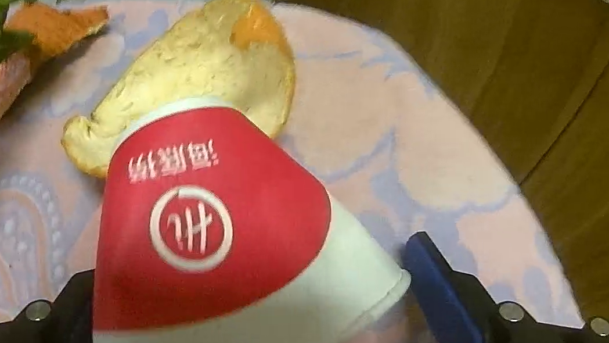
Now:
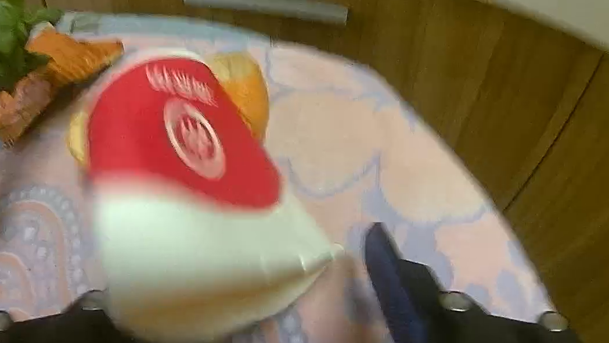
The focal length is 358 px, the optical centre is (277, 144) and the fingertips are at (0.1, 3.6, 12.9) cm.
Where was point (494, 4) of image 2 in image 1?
out of view
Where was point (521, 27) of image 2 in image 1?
out of view
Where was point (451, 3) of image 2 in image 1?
out of view
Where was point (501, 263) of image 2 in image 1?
[528, 258]
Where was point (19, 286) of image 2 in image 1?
[0, 284]
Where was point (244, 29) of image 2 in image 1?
out of view
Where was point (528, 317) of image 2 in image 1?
[568, 320]
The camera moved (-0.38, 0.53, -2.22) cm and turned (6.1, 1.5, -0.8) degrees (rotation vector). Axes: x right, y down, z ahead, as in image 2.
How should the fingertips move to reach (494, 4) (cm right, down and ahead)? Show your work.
In image 1: out of view, so can't triangulate
Depth by eye ≈ 21.3 cm
Right of the camera ≈ 15.9 cm
Down from the camera ≈ -10.3 cm
Offset = (right, down, depth) - fingertips = (15.9, -10.3, 21.3) - (0.1, 3.6, 12.9) = (15.8, -13.9, 8.4) cm
Would the fingertips close on that exact spot? no
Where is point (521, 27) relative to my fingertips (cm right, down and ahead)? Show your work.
In image 1: out of view, so can't triangulate
Depth by eye ≈ 21.5 cm
Right of the camera ≈ 18.6 cm
Down from the camera ≈ -9.0 cm
Offset = (right, down, depth) - fingertips = (18.6, -9.0, 21.5) - (0.1, 3.6, 12.9) = (18.5, -12.6, 8.6) cm
Would the fingertips close on that exact spot? no
